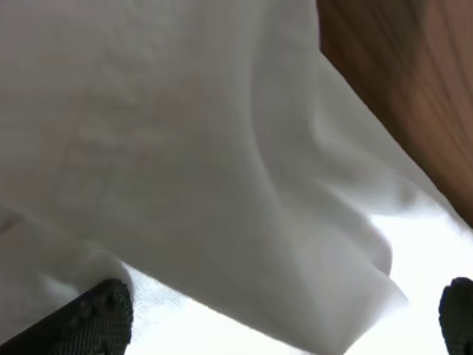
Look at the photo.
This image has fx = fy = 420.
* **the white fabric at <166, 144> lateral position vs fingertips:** 2.4 centimeters left
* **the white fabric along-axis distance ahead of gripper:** 0.8 centimeters
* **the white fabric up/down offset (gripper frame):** 3.6 centimeters up
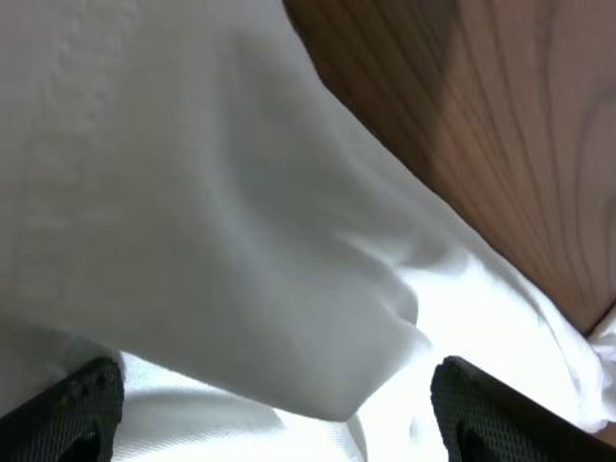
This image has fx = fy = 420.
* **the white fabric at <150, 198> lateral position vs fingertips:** 2.4 centimeters left
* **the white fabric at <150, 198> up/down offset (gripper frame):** 4.2 centimeters up
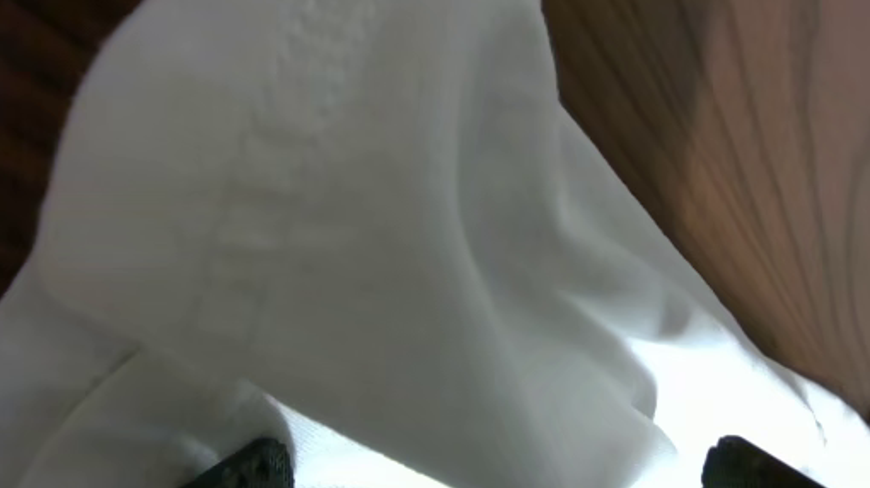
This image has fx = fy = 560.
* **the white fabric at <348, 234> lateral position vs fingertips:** 2.2 centimeters left
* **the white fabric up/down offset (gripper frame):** 3.9 centimeters up
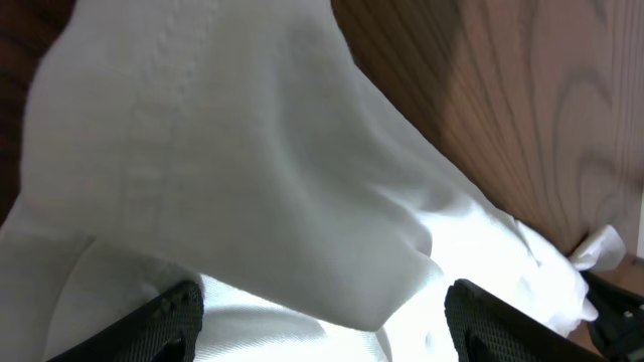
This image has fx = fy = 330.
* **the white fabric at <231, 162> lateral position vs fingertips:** 2.3 centimeters left
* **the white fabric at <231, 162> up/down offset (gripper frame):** 4.0 centimeters up
